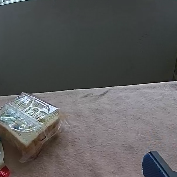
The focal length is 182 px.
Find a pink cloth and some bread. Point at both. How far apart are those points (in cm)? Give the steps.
Pink cloth: pixel (109, 137), depth ≈ 26.8 cm
Bread: pixel (25, 127), depth ≈ 25.0 cm
Offset in the image plane ≈ 12.5 cm
Depth offset = 26.8 − 25.0 = 1.8 cm
Distance = √(offset in the image plane² + depth offset²) = √(12.5² + 1.8²) = 12.6 cm
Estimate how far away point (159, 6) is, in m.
0.65
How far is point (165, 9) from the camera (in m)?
0.66
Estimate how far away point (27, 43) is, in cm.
76.6
